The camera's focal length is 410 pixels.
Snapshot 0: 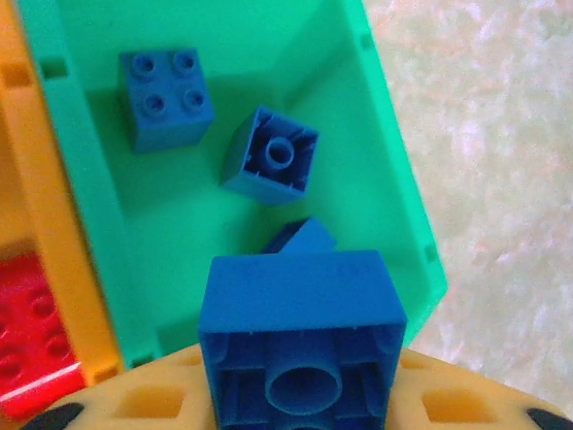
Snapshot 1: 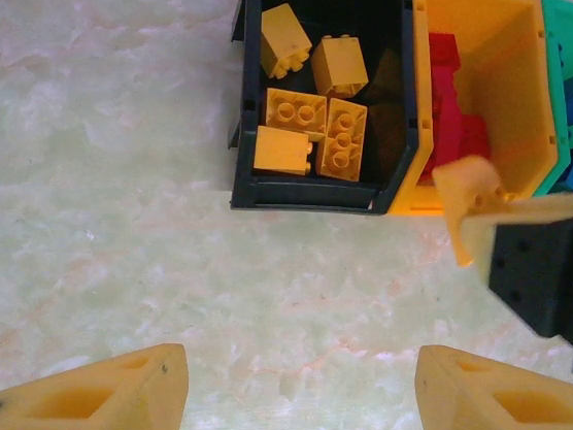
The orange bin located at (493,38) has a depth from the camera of 35.4 cm.
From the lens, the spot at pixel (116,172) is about 29.5 cm away.
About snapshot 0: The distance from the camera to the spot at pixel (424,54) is 27.7 cm.
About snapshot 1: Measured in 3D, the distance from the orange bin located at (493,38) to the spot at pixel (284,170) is 23.3 cm.
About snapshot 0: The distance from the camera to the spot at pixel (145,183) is 19.4 cm.
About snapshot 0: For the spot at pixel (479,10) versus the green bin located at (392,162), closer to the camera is the green bin located at (392,162).
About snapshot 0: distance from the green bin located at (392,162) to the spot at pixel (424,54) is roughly 15.8 cm
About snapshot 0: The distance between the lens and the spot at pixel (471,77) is 29.3 cm.
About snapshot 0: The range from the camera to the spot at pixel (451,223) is 27.0 cm.
